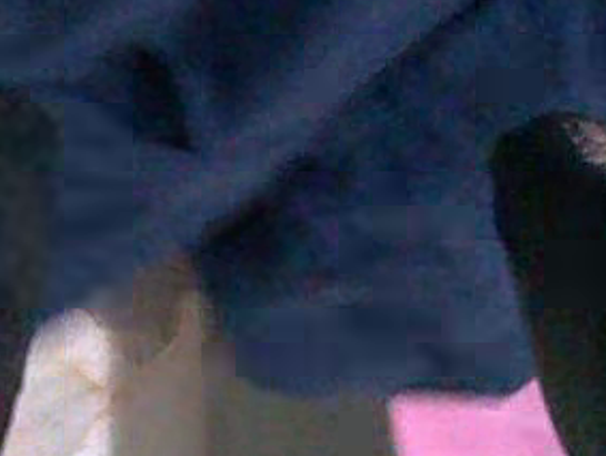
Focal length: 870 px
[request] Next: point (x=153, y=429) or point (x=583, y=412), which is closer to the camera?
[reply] Point (x=583, y=412)
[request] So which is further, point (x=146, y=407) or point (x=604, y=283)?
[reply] Point (x=146, y=407)
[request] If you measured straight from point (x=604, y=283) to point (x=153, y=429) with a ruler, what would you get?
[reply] Approximately 0.981 metres
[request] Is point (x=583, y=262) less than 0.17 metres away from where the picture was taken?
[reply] Yes
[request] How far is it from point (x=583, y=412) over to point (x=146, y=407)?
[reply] Approximately 0.985 metres
